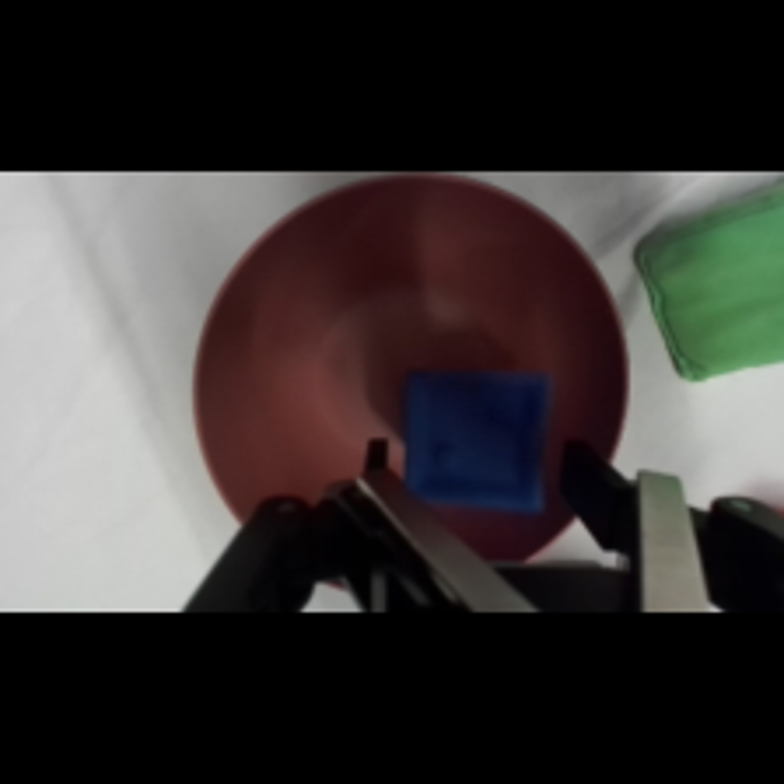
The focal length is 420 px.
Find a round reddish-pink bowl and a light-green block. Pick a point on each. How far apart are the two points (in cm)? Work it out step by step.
Round reddish-pink bowl: at (299, 376), depth: about 21.3 cm
Light-green block: at (722, 299), depth: about 20.3 cm
Gap in the image plane: about 20.8 cm
Depth gap = 21.3 - 20.3 = 1.0 cm
Straight-line distance = sqrt(gap in the image plane^2 + depth gap^2) = sqrt(20.8^2 + 1.0^2) = 20.8 cm
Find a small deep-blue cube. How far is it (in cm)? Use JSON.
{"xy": [477, 439], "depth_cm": 18.1}
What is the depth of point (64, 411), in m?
0.220
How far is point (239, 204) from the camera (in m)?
0.203
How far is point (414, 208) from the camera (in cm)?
16.6
